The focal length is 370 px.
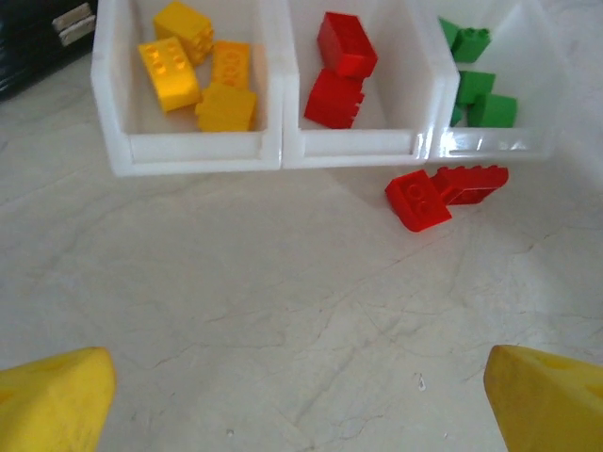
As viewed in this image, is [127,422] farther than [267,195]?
No

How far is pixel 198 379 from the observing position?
24.3 centimetres

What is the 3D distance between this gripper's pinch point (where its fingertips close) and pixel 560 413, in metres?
0.054

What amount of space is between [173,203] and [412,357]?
0.213 metres

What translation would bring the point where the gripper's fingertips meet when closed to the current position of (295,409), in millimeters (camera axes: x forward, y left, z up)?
(152, 1, -86)

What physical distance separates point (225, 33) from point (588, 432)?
1.250 ft

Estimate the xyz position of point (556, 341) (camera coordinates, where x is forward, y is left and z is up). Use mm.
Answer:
(293, -208, -91)

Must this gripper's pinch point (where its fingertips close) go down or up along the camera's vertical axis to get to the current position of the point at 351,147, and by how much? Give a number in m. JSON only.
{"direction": "up", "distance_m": 0.096}

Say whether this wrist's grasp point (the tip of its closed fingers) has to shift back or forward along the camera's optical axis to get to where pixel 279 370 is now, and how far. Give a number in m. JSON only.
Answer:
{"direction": "forward", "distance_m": 0.160}

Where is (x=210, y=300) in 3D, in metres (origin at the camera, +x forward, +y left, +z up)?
(0.263, 0.061, -0.052)

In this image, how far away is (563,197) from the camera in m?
0.349

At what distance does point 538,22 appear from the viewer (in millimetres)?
318

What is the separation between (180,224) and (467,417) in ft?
0.825

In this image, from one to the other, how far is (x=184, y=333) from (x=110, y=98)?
0.162 meters

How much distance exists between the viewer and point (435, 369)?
269 millimetres

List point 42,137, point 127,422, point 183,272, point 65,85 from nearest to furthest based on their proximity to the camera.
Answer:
1. point 127,422
2. point 183,272
3. point 42,137
4. point 65,85

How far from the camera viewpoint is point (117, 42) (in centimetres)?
25.4

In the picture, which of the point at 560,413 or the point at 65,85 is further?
the point at 65,85

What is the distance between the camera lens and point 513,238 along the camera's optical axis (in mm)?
322

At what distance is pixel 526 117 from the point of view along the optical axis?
336 millimetres

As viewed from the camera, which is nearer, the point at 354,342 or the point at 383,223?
the point at 354,342

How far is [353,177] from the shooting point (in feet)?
1.050

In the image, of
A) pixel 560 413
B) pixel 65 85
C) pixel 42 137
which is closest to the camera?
pixel 560 413

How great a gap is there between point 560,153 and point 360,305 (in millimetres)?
272

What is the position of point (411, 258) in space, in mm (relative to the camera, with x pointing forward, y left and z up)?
(300, -94, -25)

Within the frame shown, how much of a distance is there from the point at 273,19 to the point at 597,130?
364 millimetres

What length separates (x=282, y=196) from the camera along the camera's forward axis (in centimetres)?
30.2
